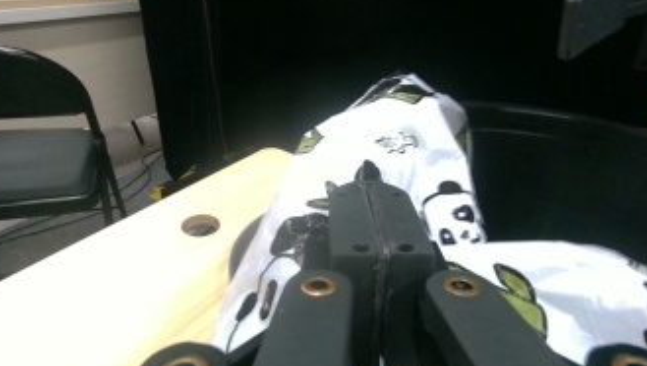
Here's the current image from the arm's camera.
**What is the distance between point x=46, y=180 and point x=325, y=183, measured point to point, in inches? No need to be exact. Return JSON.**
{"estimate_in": 43}

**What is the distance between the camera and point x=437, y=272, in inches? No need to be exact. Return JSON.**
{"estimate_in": 3}

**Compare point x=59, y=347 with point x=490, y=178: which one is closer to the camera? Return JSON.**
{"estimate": "point x=490, y=178"}

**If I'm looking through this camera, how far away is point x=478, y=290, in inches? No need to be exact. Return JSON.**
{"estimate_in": 3}

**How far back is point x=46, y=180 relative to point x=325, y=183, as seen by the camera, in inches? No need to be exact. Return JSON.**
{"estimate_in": 34}

